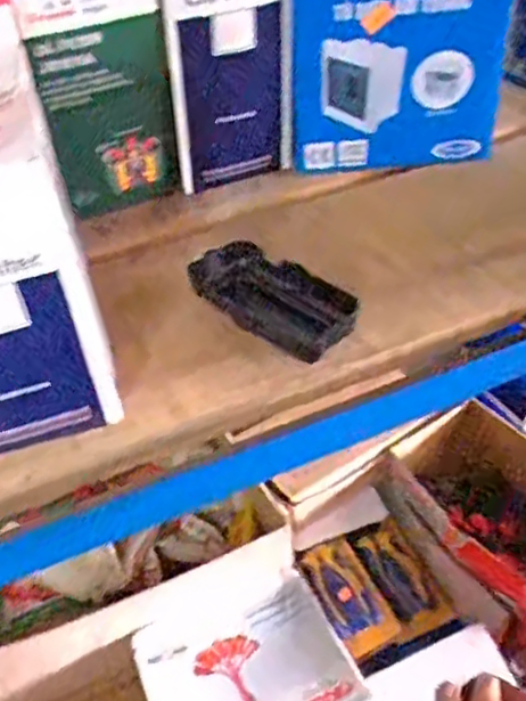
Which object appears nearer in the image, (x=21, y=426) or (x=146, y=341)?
(x=21, y=426)

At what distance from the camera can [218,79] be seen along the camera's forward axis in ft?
1.693

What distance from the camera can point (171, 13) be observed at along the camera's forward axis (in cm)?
47.3

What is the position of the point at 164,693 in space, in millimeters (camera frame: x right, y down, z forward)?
(-99, 337, 726)

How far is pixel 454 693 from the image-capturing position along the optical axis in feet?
1.372

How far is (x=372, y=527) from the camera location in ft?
3.020

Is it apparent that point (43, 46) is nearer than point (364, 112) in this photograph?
Yes

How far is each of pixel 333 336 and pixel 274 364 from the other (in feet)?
0.122

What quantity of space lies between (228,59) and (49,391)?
11.45 inches

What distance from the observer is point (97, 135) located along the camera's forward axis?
51.3cm

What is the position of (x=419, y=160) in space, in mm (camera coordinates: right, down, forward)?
(128, -157, 587)

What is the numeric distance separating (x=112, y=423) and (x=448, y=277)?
0.428m

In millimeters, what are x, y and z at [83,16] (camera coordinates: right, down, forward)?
(-119, -222, 453)

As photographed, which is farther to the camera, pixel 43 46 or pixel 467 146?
pixel 467 146

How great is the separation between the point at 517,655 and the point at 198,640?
1.152 feet

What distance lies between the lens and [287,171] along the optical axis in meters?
0.591

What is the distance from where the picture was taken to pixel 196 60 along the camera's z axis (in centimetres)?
50.1

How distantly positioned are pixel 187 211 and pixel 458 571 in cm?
56.2

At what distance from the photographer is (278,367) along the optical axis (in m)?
0.409

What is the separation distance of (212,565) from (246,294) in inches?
17.92

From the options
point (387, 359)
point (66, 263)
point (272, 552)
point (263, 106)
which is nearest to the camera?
point (66, 263)

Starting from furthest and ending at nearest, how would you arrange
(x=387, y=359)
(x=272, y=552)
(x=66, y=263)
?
1. (x=272, y=552)
2. (x=387, y=359)
3. (x=66, y=263)

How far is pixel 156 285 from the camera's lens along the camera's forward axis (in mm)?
489
